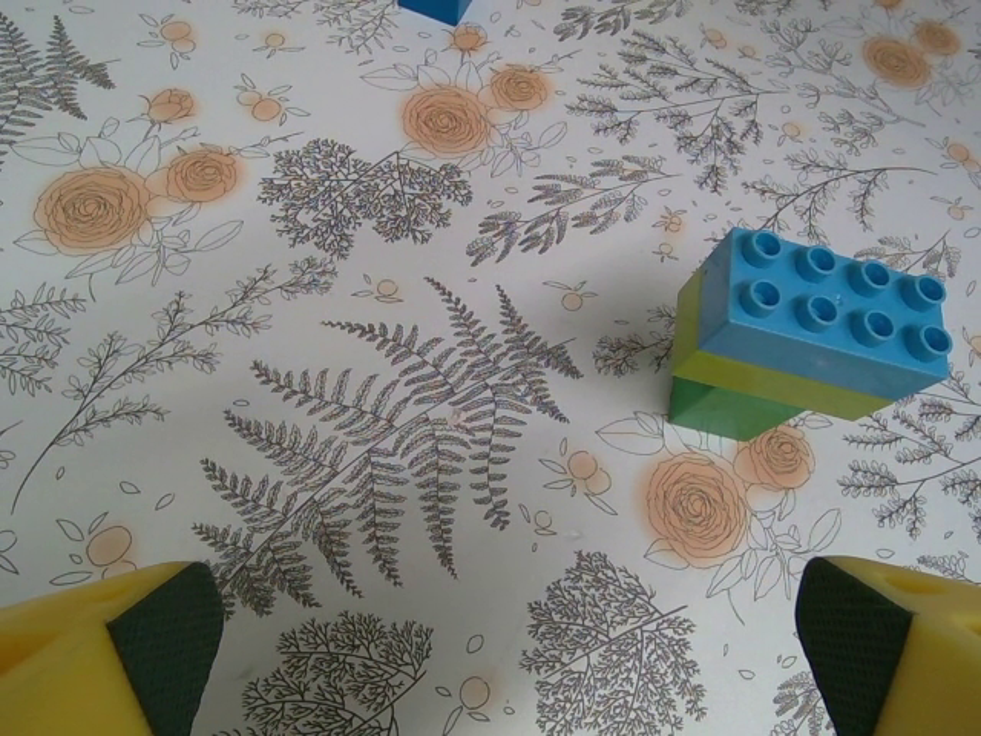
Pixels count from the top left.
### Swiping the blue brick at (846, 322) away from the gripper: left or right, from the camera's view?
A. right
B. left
A. right

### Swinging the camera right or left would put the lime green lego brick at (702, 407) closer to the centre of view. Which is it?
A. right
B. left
A. right

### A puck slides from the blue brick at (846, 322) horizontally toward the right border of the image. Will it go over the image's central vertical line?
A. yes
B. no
B. no

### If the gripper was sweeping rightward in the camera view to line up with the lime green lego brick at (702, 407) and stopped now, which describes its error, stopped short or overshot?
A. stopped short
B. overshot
A. stopped short

